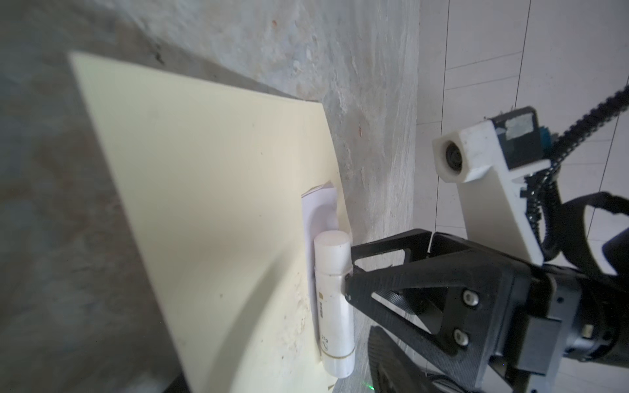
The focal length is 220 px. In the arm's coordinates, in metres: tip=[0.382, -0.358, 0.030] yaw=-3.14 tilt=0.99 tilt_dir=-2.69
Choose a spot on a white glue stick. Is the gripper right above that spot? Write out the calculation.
White glue stick: pixel (333, 247)
Where the gripper would land: (261, 317)
Offset right in the image ~ 0.047 m
Offset up in the image ~ 0.025 m
Image right, in the arm's axes = (cos(yaw), sin(yaw)) = (cos(-3.14), sin(-3.14)) = (-1.000, -0.002)
Image up, in the arm's axes = (-sin(yaw), cos(yaw)) = (0.002, -1.000)
Move = offset right * image right + offset up * image up = 0.047 * (-1.000, -0.002) + 0.025 * (0.002, -1.000) = (-0.047, -0.025) m
New position = tip + move = (0.382, -0.358) + (-0.047, -0.025) = (0.335, -0.383) m
Distance to move = sqrt((-0.047)**2 + (-0.025)**2) = 0.053 m
Lined up (within 0.02 m)? 0.053 >= 0.02, so no
